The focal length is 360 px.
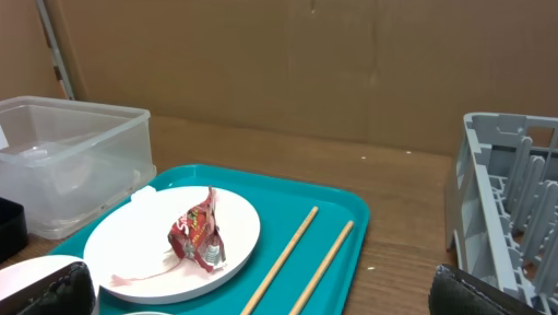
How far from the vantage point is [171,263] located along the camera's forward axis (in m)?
0.360

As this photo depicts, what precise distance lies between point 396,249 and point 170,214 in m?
0.267

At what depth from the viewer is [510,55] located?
1.616 ft

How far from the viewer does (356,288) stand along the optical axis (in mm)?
338

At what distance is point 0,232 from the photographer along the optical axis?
36.6cm

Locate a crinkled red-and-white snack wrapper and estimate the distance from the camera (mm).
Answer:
[196, 230], 347 mm

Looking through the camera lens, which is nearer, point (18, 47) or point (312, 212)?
point (312, 212)

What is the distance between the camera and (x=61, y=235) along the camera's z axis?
40.6 centimetres

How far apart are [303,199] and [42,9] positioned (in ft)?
2.831

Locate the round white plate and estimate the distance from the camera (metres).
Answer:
(132, 247), 0.383 metres

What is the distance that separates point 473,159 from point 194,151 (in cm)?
44.1

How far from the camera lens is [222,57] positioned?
0.682 metres

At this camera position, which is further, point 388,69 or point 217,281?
point 388,69

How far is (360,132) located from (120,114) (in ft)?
1.303

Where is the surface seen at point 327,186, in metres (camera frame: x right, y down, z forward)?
(0.067, 0.041, 0.506)

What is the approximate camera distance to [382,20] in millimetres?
538

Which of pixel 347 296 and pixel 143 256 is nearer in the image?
pixel 347 296

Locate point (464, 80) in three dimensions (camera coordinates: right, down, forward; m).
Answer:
(0.270, -0.112, 0.527)

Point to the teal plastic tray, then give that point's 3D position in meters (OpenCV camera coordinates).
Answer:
(334,200), at (0.070, 0.055, 0.456)

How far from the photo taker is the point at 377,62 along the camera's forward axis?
1.861 feet
